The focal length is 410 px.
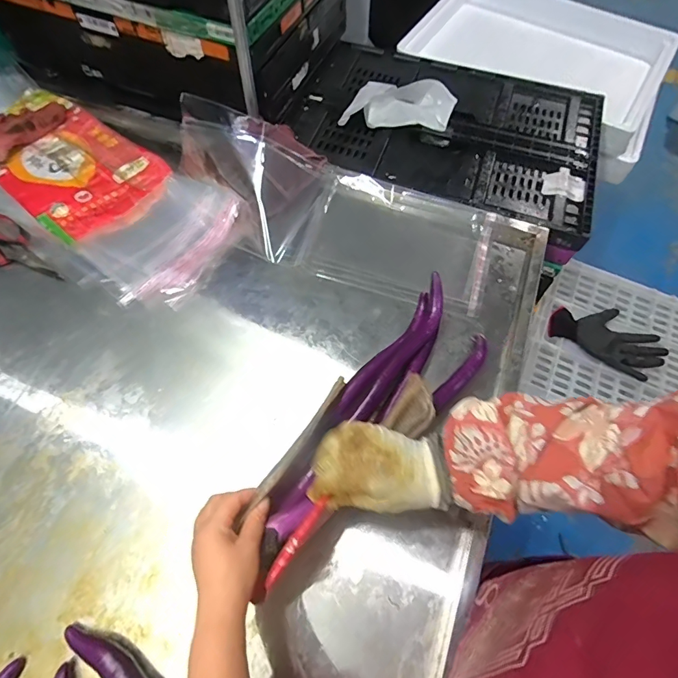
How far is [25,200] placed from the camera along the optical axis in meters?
0.672

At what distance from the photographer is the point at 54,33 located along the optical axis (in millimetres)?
774

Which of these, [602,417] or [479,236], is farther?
[479,236]

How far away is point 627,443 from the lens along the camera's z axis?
0.316m

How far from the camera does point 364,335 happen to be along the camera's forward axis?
606mm

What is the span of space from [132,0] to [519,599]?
2.986 ft

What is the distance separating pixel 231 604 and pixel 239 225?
53.7 centimetres

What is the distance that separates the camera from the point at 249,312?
0.622m

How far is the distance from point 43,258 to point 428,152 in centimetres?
69.5

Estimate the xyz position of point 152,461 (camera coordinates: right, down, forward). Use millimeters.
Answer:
(-234, 154, 519)

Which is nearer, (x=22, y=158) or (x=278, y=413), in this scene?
(x=278, y=413)

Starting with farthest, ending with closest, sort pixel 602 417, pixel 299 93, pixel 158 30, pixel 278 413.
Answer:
pixel 299 93 > pixel 158 30 > pixel 278 413 > pixel 602 417

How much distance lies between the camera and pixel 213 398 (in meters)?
0.569

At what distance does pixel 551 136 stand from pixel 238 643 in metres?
0.953

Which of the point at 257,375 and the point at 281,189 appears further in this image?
the point at 281,189

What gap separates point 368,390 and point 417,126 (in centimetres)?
57.0

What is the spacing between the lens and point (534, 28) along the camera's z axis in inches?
44.01

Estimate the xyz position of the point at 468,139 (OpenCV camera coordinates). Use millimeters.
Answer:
(253, -390, 808)

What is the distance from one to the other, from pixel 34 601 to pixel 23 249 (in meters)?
0.501

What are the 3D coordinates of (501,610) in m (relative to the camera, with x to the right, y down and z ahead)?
(0.134, 0.224, 0.341)

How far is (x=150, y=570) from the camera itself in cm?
47.4

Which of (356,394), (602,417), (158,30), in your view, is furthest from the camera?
(158,30)

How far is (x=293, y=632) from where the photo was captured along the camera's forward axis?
0.451 metres
